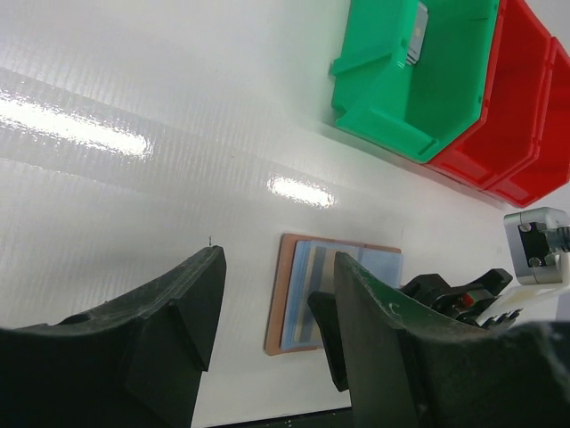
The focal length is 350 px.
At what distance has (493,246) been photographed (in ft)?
1.667

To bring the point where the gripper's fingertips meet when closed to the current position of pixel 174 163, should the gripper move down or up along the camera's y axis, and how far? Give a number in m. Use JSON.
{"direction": "up", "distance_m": 0.052}

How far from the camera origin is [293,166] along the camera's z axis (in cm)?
29.9

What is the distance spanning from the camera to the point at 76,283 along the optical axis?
0.221m

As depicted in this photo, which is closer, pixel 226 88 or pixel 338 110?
pixel 226 88

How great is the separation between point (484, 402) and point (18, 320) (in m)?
0.252

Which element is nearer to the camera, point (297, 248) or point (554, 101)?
point (297, 248)

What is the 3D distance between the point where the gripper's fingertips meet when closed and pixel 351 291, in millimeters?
52

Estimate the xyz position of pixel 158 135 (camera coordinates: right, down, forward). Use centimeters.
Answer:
(-8.8, -5.4, 23.9)

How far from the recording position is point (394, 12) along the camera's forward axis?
0.849 ft

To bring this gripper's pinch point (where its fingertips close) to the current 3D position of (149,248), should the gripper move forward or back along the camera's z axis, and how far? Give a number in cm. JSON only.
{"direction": "forward", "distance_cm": 9.2}

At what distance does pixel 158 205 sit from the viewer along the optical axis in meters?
0.243

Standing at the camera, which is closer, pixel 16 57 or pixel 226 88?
pixel 16 57

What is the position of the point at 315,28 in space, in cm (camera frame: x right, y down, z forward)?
(2.5, -16.2, 30.2)

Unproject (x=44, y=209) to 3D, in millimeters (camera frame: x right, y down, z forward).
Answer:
(-146, -3, 209)

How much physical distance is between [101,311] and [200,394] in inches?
8.89

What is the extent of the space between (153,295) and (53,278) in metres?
0.164

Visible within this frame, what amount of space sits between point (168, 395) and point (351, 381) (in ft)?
0.171

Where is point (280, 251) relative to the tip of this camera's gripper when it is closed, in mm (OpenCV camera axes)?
(-2, 14, 149)

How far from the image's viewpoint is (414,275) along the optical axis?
1.335 feet

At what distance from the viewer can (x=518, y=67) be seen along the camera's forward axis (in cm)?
40.3

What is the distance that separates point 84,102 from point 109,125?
18 mm

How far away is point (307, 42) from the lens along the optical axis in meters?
0.298

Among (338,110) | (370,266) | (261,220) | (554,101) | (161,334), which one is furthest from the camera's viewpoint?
(554,101)

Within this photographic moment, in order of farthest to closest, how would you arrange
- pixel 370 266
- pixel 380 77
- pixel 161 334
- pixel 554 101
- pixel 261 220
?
pixel 554 101 > pixel 370 266 > pixel 261 220 > pixel 380 77 > pixel 161 334

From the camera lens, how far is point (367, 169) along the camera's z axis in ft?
1.144

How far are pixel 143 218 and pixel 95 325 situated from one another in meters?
0.180
